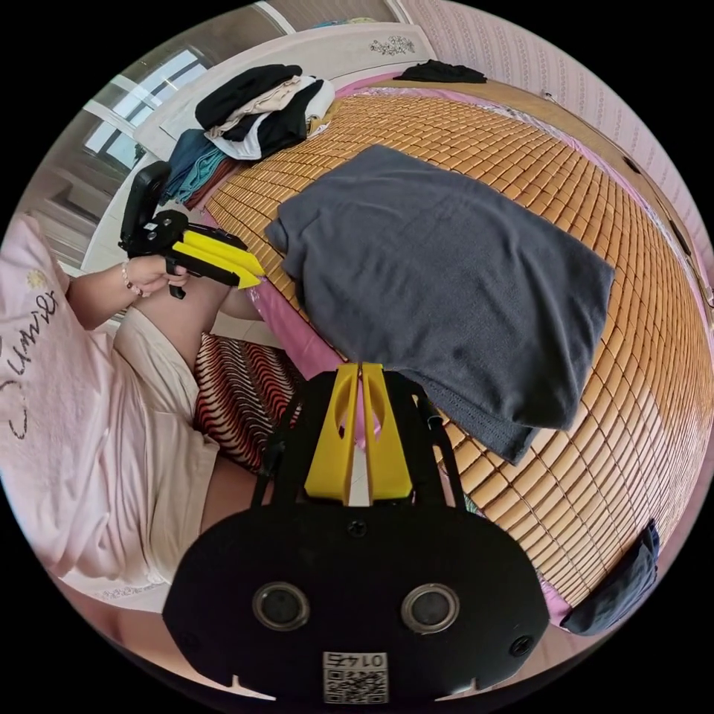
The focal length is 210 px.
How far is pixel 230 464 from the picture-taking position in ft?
0.822

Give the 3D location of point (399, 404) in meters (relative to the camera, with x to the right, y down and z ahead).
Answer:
(0.018, 0.018, 0.088)

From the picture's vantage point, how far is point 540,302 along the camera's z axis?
0.177 metres

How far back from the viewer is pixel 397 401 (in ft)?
0.296

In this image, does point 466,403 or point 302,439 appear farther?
point 466,403

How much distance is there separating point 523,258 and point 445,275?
110 mm

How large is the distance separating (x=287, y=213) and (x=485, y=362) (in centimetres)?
39.4

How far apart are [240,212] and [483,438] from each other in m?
0.628

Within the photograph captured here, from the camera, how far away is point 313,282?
0.845ft

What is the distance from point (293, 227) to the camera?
0.295 meters

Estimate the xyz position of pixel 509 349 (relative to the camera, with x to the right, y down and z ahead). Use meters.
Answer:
(0.156, -0.015, 0.182)

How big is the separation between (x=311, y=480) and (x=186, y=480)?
26.8 cm

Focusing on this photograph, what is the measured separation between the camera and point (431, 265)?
221mm

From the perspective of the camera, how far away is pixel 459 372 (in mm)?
194

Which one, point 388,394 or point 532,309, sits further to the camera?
point 532,309

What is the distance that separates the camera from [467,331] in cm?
19.8

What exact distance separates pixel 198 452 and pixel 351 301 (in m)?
0.298

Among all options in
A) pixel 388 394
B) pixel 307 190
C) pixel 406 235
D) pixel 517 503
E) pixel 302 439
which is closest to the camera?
pixel 302 439

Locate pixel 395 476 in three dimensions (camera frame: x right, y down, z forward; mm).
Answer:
(12, 36, 61)

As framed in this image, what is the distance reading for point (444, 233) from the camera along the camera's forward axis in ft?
0.731

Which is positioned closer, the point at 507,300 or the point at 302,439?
the point at 302,439

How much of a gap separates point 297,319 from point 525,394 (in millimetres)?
287

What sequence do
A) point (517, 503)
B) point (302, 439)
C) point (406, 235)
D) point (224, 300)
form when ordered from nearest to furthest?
point (302, 439) → point (517, 503) → point (406, 235) → point (224, 300)
